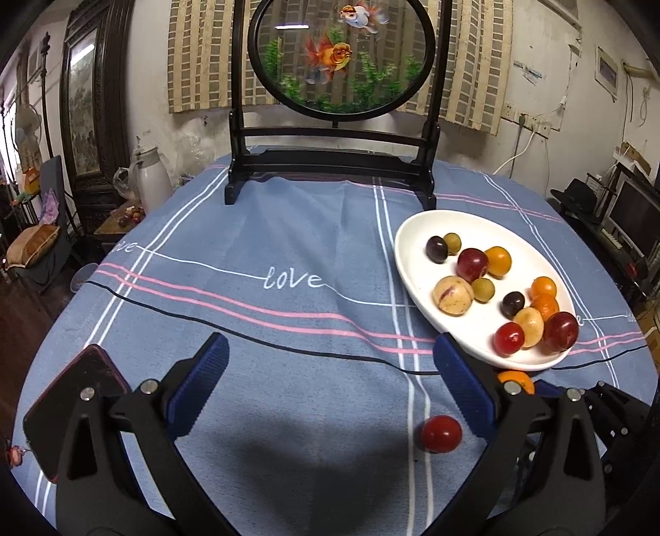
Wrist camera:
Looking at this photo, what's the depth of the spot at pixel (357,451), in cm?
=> 13.6 cm.
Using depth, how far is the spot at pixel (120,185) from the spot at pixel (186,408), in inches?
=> 48.0 in.
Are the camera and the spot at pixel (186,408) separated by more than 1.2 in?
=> Yes.
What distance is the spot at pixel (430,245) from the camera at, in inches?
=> 11.0 in.
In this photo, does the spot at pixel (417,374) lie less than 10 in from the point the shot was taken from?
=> Yes.
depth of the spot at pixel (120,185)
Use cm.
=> 80.7 cm.
